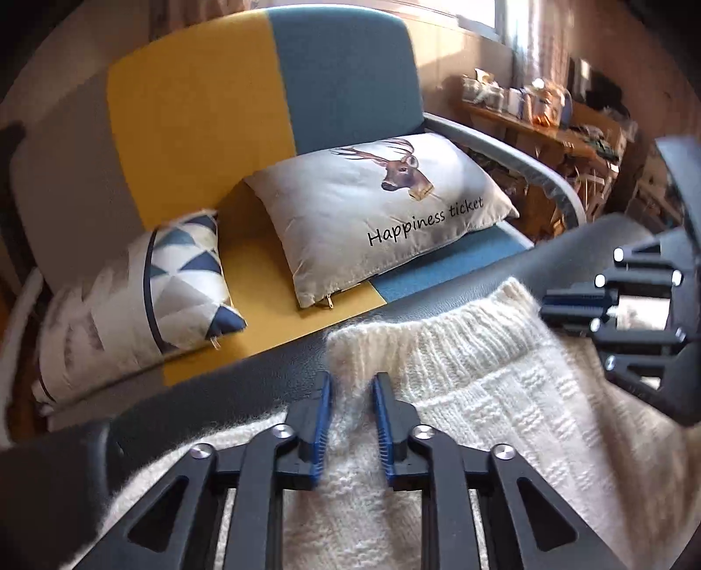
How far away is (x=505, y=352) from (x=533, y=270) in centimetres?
12.1

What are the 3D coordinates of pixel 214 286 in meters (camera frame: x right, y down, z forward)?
(-0.203, -0.032, 0.370)

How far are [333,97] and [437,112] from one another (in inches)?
25.19

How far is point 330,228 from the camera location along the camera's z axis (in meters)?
0.41

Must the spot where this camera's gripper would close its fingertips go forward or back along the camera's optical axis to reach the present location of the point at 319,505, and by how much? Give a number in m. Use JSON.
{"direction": "back", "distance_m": 0.043}

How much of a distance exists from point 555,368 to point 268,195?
0.49 meters

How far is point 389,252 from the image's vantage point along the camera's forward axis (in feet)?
1.44

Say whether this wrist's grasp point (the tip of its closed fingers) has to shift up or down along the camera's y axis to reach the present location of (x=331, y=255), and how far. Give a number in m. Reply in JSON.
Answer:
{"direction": "up", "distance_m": 0.113}

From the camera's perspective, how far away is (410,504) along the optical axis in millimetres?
86

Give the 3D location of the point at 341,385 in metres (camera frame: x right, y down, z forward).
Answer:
(-0.004, 0.035, 0.117)

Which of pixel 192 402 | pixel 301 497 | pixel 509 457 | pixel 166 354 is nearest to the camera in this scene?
pixel 509 457

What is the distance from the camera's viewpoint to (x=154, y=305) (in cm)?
31.1

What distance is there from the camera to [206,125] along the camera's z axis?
39.4 centimetres

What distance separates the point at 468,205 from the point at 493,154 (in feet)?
0.55

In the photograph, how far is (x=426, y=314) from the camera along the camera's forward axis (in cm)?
17.7

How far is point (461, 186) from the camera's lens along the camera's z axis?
0.47m

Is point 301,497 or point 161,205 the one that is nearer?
point 301,497

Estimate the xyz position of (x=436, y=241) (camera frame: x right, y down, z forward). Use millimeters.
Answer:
(161, -121, 469)

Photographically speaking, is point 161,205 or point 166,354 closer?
point 166,354

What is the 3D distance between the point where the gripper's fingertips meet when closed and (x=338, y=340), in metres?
0.02

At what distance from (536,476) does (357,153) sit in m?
0.54

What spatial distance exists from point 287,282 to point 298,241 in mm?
79

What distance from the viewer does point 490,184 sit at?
492mm

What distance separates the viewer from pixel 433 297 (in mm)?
188

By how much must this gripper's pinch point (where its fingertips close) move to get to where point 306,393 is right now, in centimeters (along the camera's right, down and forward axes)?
(-2.4, 1.4, 1.4)

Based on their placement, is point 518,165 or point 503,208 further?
point 503,208

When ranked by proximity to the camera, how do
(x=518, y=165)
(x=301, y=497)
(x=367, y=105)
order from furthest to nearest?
(x=367, y=105) → (x=518, y=165) → (x=301, y=497)
